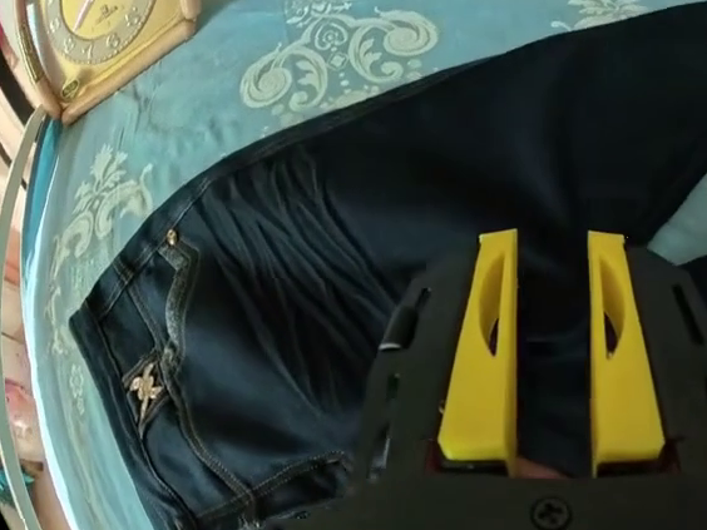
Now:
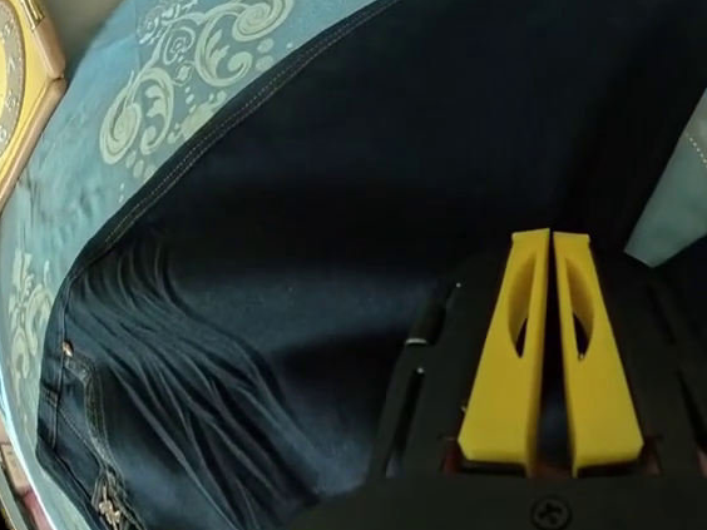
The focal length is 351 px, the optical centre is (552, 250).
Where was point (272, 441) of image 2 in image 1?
[376, 329]
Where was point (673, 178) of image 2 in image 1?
[693, 213]
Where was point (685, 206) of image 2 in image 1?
[699, 232]
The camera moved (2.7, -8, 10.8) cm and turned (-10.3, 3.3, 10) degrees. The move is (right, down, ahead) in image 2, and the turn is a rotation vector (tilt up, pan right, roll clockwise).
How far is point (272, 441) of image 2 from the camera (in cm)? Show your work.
In image 1: (376, 329)
Lens distortion: too large to triangulate
Depth ≈ 16.3 cm
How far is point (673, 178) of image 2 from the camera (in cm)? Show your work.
In image 1: (693, 213)
Lens distortion: too large to triangulate
Depth ≈ 27.3 cm
